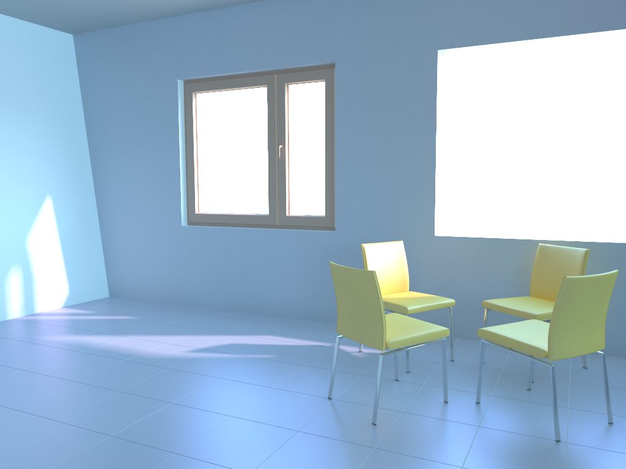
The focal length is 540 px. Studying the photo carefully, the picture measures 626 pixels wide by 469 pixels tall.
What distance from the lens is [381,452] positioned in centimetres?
218

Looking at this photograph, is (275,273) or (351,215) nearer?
(351,215)

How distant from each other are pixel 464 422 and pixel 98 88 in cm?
435

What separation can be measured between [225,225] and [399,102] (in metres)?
1.81

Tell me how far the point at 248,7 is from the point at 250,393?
302 cm

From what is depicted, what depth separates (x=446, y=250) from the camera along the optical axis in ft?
12.3

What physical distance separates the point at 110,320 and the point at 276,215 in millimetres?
1557

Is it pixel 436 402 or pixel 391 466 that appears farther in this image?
pixel 436 402

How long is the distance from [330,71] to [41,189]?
269 centimetres

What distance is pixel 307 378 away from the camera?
3.01 m

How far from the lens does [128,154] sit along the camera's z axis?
16.3 ft

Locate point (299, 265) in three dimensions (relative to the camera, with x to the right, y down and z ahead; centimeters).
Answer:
(-10, 24, 428)

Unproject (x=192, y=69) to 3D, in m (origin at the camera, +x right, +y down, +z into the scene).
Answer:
(-1.01, -1.39, 4.57)

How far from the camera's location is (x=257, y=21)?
4260 millimetres

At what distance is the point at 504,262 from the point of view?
142 inches

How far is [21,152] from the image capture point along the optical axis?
4560 millimetres

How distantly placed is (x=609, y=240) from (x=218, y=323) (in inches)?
110

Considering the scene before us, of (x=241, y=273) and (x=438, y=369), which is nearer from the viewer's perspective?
(x=438, y=369)

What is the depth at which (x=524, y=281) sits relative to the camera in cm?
356

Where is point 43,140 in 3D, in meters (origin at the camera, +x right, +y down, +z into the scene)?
(-2.37, -0.82, 4.75)

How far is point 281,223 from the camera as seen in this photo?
439cm

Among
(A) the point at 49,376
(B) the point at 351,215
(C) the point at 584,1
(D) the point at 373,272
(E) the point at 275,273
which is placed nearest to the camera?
(D) the point at 373,272

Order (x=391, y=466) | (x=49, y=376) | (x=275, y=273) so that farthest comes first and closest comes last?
(x=275, y=273)
(x=49, y=376)
(x=391, y=466)
